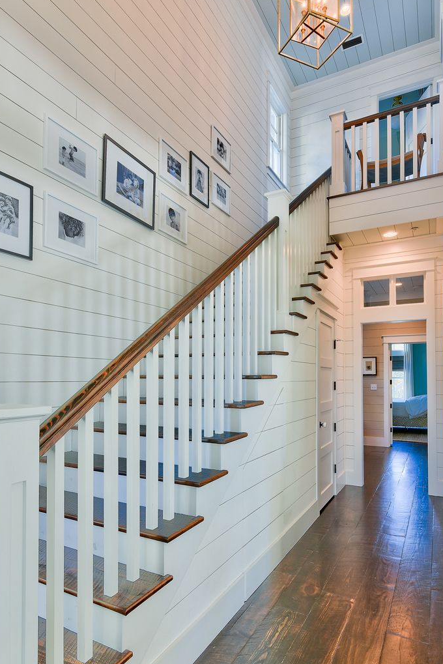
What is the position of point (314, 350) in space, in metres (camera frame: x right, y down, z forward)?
(0.87, 0.18, 3.97)

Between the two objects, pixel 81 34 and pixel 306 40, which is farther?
pixel 306 40

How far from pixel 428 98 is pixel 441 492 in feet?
13.8

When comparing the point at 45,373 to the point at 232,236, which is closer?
the point at 45,373

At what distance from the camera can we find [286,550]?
10.3 ft

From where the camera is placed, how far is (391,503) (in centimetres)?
452

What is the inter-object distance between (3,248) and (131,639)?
1851 millimetres

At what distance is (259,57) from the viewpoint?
5.51 m

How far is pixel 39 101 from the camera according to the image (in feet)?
7.77

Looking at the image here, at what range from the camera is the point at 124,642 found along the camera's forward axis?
150 centimetres

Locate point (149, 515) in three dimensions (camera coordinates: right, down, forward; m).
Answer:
(-0.31, 0.79, 1.77)

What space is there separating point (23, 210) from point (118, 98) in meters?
1.24

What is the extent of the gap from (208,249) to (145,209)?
41.6 inches

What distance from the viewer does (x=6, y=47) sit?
2.20 meters

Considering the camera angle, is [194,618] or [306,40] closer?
[194,618]

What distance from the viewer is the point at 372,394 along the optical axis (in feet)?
29.1

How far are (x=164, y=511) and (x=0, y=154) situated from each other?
192cm

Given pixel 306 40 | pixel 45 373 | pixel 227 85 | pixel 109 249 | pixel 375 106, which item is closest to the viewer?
pixel 45 373

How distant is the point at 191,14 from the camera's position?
3.92 metres

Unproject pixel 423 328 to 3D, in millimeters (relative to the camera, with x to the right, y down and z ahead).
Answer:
(4011, -56, 8368)

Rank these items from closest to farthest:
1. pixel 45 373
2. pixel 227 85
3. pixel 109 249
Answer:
pixel 45 373 < pixel 109 249 < pixel 227 85

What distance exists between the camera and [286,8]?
17.7ft

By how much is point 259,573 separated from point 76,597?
1.45 meters
